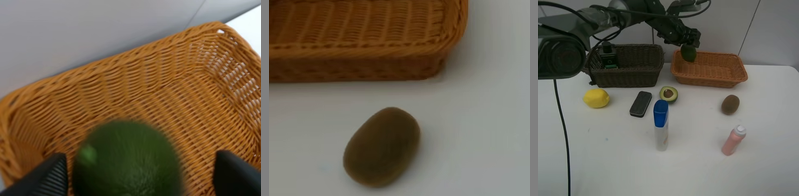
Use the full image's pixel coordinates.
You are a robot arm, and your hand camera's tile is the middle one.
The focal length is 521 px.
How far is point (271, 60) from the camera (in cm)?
52.2
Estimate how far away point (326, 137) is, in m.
0.513
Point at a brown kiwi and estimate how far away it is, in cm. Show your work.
Pixel: (380, 147)
Endpoints: (353, 179), (414, 118)
Size in the image = sqrt((414 - 353)^2 + (179 - 118)^2) = 86 px
True size ≈ 8.0 cm
Distance from the camera = focal length * true size / size in the image = 521 * 8.0 / 86 = 48.5 cm
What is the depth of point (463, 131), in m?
0.502
